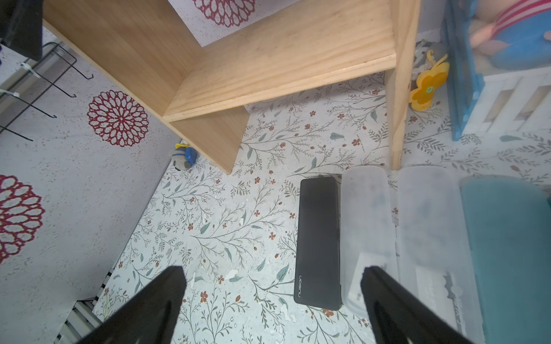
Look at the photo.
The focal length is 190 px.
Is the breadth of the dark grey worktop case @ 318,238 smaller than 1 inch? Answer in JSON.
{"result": false}
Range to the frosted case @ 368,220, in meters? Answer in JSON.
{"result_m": 0.316}
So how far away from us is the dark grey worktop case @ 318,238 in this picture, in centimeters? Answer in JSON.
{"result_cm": 32.4}
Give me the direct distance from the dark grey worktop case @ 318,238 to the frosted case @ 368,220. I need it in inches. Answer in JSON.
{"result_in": 3.4}
